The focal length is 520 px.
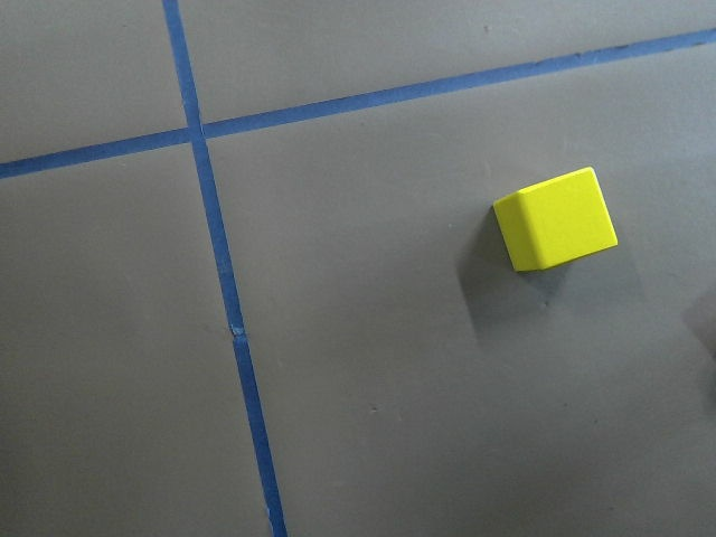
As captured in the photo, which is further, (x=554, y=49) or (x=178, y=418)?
(x=554, y=49)

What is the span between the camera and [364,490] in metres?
0.34

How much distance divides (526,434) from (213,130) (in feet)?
0.95

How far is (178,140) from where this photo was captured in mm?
340

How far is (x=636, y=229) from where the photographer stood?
0.36 m

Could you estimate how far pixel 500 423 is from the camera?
13.70 inches

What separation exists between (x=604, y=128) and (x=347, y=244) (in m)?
0.20

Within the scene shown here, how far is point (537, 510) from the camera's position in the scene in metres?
0.35

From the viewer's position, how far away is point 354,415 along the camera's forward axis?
0.34 m

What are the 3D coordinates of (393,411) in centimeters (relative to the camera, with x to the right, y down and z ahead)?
(2.3, 9.2, 34.4)

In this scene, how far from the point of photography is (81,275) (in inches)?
13.13

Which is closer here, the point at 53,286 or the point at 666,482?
the point at 53,286

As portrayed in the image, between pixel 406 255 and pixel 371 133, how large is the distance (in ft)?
0.28

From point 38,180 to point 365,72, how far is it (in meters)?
0.22

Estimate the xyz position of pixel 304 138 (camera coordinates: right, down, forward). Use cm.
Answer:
(-3.6, -8.9, 34.6)

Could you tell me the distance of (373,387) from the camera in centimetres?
34.3

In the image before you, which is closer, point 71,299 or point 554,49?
point 71,299

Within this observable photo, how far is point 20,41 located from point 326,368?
11.46 inches

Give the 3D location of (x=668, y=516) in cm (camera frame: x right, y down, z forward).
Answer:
(21.2, 16.8, 35.4)

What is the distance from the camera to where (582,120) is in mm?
358

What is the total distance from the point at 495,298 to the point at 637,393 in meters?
0.12
